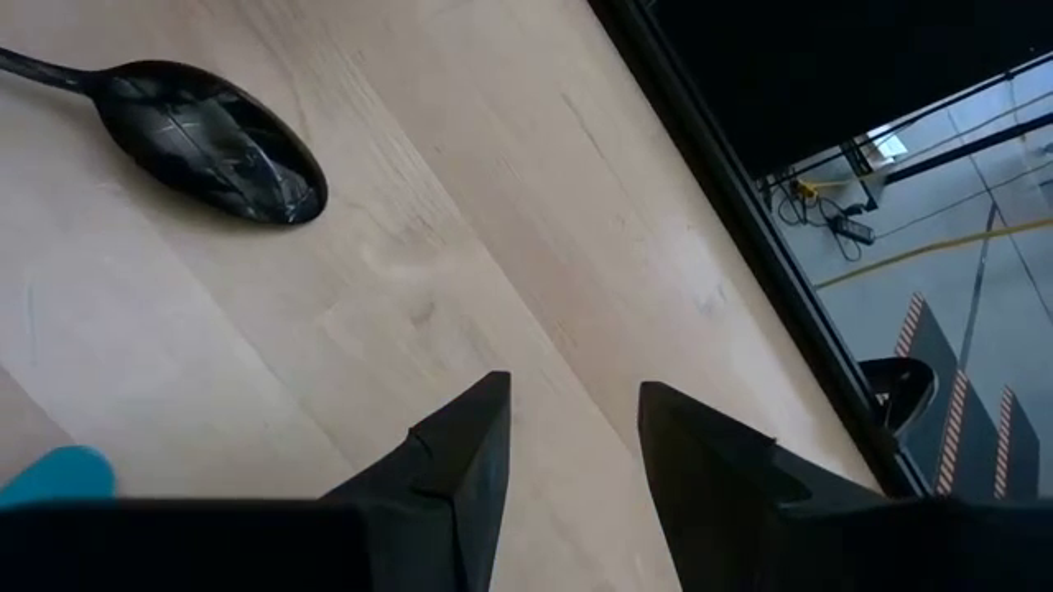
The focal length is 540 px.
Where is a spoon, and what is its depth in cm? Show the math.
Location: (188, 124)
Opposite edges: (142, 167), (192, 68)
Apparent size = √((192 − 142)² + (167 − 68)²) = 111 px
Actual size ≈ 3.3 cm
Depth = focal length × actual size ÷ apparent size = 540 × 3.3 ÷ 111 = 16.1 cm
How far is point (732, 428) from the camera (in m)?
0.08
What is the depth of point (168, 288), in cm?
15.1
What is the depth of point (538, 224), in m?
0.24
